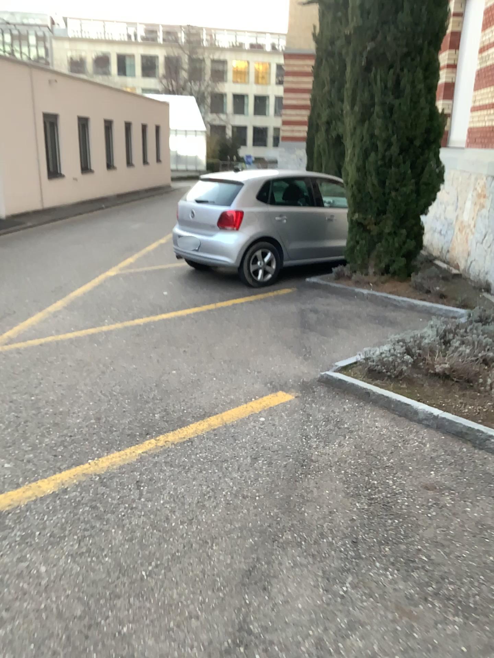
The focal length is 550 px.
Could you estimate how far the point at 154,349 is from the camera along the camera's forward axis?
180 inches

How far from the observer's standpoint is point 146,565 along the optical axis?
219 centimetres

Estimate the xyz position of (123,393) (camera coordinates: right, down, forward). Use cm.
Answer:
(-83, 49, 374)

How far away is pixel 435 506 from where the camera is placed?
8.41ft

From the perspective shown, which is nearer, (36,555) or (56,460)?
(36,555)

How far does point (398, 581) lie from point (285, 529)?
20.4 inches

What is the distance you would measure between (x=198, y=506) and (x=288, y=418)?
1021mm

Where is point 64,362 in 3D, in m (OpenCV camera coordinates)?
(-1.41, 0.32, 4.27)

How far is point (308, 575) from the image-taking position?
2152 mm

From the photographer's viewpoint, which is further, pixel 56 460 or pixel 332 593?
pixel 56 460

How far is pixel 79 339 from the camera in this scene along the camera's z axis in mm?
4766

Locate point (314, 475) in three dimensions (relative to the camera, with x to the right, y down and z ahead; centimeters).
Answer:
(35, 79, 283)

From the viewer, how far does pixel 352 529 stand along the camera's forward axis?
2.41m

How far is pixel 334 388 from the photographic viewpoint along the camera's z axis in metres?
3.86

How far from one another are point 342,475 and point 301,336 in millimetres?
2171

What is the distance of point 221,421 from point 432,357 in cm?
166

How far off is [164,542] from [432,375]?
2340 millimetres

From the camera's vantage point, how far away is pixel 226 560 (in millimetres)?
2229

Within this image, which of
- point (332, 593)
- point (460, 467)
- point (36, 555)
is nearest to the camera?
point (332, 593)

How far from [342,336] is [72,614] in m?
3.39

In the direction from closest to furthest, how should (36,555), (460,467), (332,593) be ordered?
1. (332,593)
2. (36,555)
3. (460,467)

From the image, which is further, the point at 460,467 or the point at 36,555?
the point at 460,467

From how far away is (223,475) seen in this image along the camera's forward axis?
111 inches
